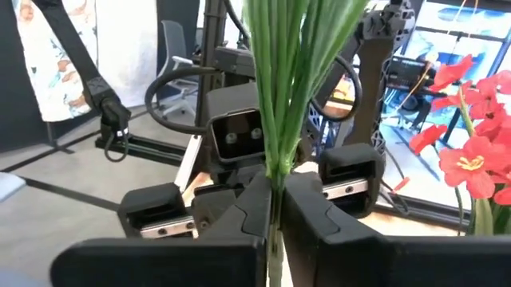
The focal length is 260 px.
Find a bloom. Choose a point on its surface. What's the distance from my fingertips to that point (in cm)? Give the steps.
Where the fingertips would meet: at (278, 184), depth: about 10.9 cm
Bloom: at (467, 162), depth: about 15.8 cm
Forward = object depth - fingertip depth = 15.8 - 10.9 = 4.9 cm
Right of the fingertips: about 12.2 cm
Down from the fingertips: about -0.5 cm
Straight-line distance = sqrt(forward^2 + right^2 + down^2) = sqrt(4.9^2 + 12.2^2 + (-0.5)^2) = 13.2 cm
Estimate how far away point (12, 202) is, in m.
1.516
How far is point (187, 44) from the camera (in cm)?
327.2
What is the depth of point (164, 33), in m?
2.855
